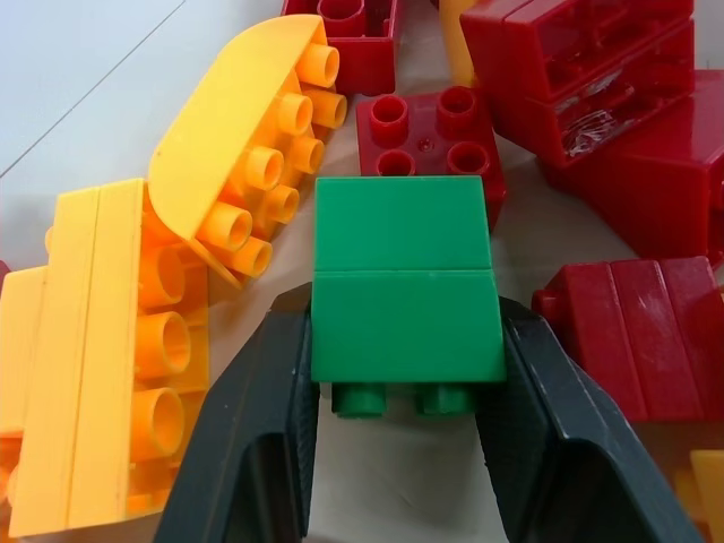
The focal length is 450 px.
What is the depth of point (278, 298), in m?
0.09
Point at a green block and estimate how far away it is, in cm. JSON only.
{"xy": [378, 223], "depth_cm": 8.6}
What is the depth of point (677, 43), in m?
0.09
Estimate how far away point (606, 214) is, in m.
0.10
